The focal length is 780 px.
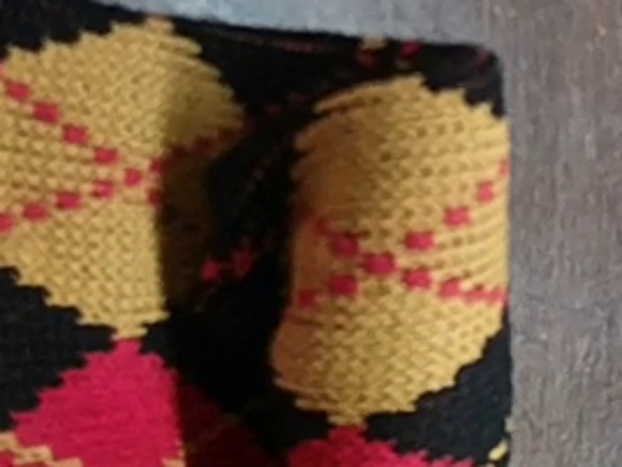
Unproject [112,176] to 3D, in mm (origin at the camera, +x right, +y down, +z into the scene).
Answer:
(-20, -5, 77)

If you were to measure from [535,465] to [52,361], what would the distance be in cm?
9.3

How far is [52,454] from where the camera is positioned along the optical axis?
7.1cm

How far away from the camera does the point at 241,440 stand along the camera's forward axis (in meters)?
0.088

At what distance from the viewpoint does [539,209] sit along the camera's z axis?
0.125m

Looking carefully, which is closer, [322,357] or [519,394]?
[322,357]

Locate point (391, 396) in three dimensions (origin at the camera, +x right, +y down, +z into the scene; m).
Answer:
(0.007, 0.015, 0.072)

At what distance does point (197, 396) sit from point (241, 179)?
24mm

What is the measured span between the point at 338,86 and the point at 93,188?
26 millimetres

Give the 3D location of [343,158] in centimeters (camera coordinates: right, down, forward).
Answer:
(0.3, -0.7, 7.1)

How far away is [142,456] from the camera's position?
79 millimetres

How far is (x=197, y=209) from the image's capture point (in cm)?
8.3

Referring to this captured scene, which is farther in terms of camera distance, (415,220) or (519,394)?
(519,394)

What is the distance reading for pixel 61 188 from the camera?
7.4 centimetres

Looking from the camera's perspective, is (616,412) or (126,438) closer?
(126,438)

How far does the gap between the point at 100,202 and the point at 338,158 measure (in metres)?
0.025

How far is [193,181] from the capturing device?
0.271 feet

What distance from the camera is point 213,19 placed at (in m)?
0.088

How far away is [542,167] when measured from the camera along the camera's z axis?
124 millimetres

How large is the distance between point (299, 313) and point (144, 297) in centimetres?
1.7
